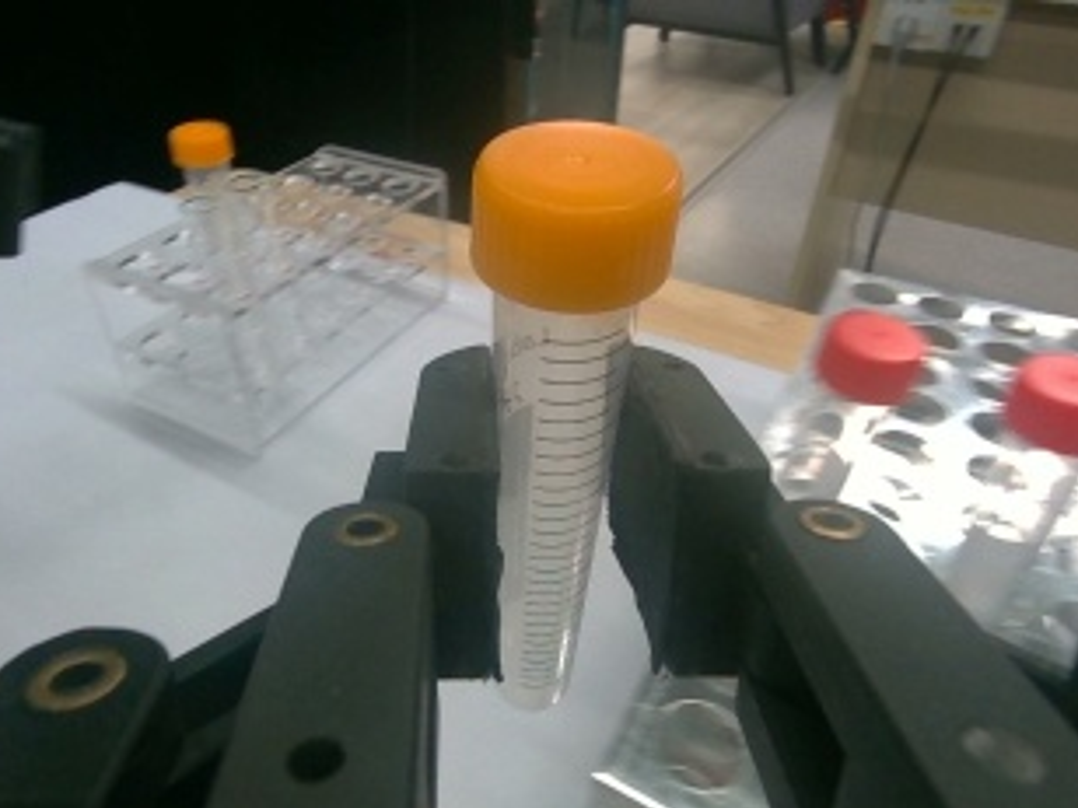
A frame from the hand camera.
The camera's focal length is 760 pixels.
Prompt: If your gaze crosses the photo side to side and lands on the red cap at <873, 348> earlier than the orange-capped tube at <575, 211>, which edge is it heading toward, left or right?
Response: left

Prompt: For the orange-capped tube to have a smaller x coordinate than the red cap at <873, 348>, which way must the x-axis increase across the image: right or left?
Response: right

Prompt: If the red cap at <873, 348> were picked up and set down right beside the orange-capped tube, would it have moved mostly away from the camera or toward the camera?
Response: toward the camera

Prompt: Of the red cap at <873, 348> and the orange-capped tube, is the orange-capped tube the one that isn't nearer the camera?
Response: no

